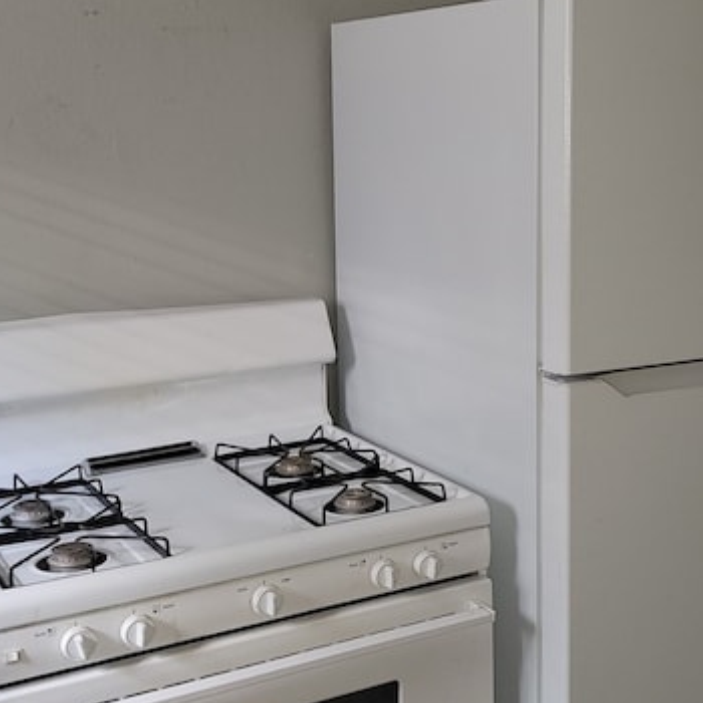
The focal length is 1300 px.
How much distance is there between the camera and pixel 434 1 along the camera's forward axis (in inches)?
96.1

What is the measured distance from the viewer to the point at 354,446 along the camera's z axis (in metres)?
2.24

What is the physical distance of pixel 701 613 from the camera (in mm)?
1978

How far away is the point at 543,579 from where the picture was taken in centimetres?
190

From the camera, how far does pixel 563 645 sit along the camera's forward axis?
1.87 m

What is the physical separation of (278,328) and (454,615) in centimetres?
64

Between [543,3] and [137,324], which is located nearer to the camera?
[543,3]

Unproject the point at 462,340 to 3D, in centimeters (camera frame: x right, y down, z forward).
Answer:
(17, -2, 202)

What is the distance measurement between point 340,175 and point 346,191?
36 mm

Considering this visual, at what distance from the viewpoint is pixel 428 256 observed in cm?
210

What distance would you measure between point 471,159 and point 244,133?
0.52 metres

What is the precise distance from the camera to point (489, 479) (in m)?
2.00

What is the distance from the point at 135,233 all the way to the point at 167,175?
0.11 meters

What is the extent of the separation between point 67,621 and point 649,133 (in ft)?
3.32

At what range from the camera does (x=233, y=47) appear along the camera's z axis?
2.26 m

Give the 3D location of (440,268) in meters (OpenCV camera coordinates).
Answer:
(0.14, -0.13, 2.06)

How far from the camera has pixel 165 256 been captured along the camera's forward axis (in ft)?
7.41

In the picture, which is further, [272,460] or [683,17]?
[272,460]

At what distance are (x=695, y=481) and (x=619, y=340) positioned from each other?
272 mm

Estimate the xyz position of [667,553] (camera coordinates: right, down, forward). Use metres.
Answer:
(0.47, 0.30, 1.93)

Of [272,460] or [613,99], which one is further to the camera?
[272,460]
